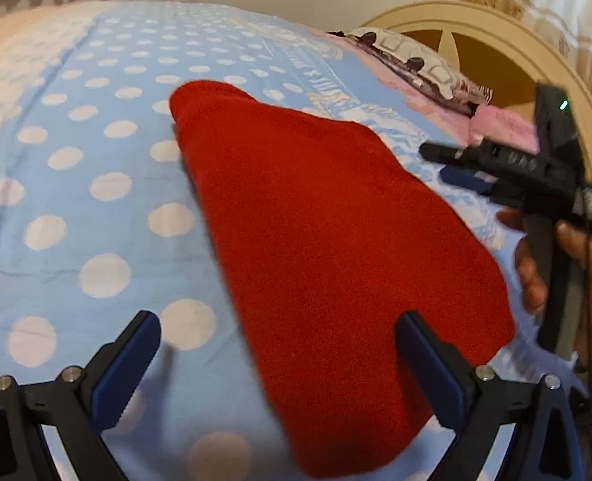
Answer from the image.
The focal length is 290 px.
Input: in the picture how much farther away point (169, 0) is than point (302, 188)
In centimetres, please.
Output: My estimate is 100.7 centimeters.
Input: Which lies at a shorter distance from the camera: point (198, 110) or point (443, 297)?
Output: That would be point (443, 297).
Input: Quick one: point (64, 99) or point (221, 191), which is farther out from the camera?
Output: I'd go with point (64, 99).
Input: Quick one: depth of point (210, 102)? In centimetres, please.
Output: Estimated at 19.0 centimeters.
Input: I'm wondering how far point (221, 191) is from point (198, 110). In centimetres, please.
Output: About 8.0 centimeters, straight-line.
